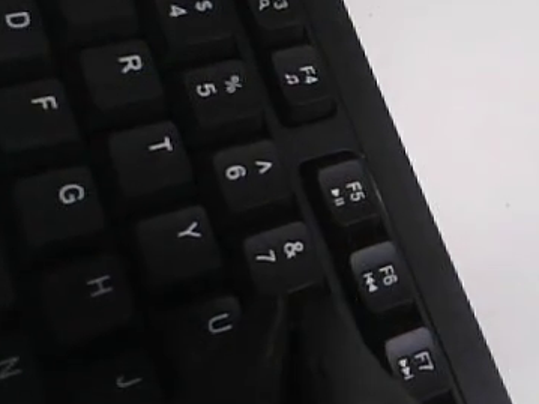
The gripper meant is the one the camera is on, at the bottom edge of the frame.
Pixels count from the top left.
<question>up or down, gripper frame, gripper line to the keyboard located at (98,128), how far</question>
<answer>Go 0.031m up.</answer>
<question>Distance from the jaw tips to the keyboard along the approach axis?</question>
<answer>Still 0.045m.</answer>
<question>Which way should the end effector shift to line up with the keyboard, left or right?</question>
<answer>Left, judging by the image.</answer>
